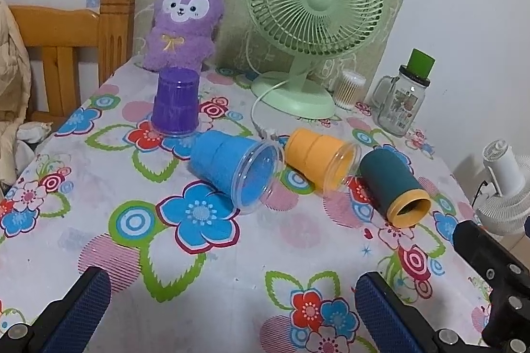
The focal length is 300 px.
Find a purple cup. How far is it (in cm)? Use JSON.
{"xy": [175, 104], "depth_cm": 35.9}
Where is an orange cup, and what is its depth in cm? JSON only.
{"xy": [322, 158], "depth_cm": 33.1}
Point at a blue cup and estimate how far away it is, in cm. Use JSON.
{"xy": [236, 165], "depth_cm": 27.1}
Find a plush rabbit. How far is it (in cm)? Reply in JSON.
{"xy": [188, 7], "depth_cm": 47.1}
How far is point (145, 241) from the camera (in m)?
0.261
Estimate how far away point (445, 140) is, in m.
0.705
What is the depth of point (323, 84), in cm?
63.9
